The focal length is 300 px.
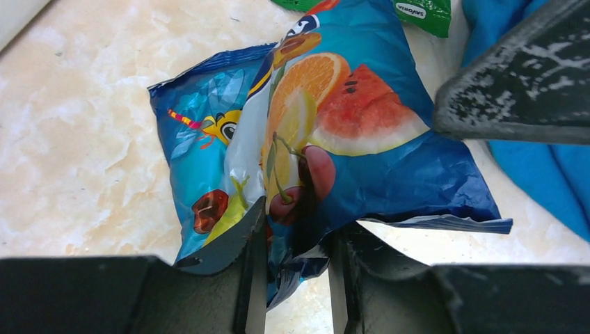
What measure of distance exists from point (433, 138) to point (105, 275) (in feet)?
0.29

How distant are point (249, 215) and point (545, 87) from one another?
0.10m

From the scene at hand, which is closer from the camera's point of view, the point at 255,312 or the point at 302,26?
the point at 255,312

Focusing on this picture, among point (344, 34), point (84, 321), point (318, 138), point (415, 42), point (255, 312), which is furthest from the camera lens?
point (415, 42)

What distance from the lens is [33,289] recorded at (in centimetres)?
3.2

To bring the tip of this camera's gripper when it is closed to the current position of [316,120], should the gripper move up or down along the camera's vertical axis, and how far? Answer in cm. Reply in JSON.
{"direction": "up", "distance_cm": 3.6}

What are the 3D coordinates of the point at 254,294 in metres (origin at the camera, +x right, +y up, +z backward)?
(-0.012, -0.033, -0.078)

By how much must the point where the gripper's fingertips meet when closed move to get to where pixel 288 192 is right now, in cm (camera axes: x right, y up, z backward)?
(-0.4, 1.0, 3.7)

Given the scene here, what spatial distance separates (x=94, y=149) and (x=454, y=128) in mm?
228

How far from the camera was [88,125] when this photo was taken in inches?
8.33

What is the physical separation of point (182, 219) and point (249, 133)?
0.07 m

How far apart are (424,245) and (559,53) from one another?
181 millimetres

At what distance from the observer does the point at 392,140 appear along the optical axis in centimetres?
9.3

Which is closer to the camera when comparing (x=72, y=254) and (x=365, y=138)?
(x=365, y=138)

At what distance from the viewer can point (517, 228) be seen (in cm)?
22.5

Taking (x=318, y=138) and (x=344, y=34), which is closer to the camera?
(x=318, y=138)

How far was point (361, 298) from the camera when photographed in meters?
0.07

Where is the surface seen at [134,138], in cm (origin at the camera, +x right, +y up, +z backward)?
(-11.8, 2.1, -21.3)

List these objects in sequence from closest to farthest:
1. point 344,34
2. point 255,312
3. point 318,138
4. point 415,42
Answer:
point 255,312
point 318,138
point 344,34
point 415,42

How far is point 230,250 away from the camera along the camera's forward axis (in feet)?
0.27

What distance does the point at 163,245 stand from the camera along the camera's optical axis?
0.677 ft

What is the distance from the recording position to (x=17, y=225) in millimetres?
201

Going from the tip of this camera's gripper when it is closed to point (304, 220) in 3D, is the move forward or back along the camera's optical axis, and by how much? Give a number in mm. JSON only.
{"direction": "back", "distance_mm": 37}

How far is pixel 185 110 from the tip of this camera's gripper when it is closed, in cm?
11.1

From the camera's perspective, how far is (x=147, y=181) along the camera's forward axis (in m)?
0.21

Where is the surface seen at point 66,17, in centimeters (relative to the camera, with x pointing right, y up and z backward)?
(-17.2, 11.0, -21.8)

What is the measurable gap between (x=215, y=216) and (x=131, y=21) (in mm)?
164
